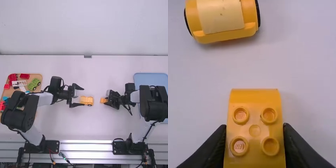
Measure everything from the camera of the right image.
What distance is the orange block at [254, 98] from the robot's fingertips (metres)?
The gap is 0.022 metres.

